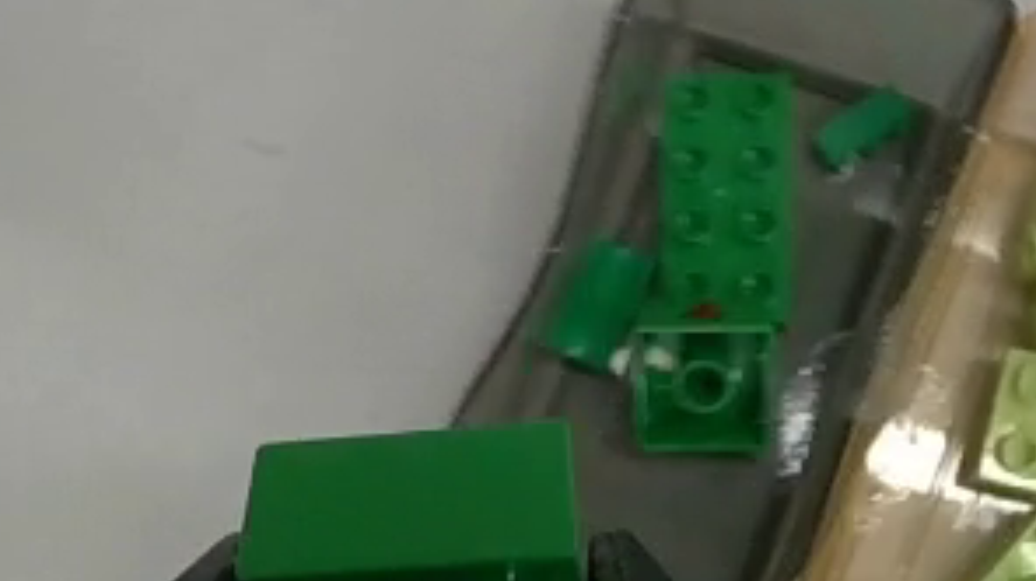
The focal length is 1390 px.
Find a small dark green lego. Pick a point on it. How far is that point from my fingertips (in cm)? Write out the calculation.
Where the fingertips would meet: pixel (434, 564), depth ≈ 14.9 cm
Small dark green lego: pixel (729, 120), depth ≈ 34.5 cm
Ahead = object depth - fingertip depth = 34.5 - 14.9 = 19.6 cm
Right of the fingertips ≈ 6.7 cm
Down from the fingertips ≈ -8.5 cm
Straight-line distance = √(ahead² + right² + down²) = √(19.6² + 6.7² + (-8.5)²) = 22.4 cm
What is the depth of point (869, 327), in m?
0.342
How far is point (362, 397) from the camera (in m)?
0.364
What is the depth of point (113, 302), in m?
0.380
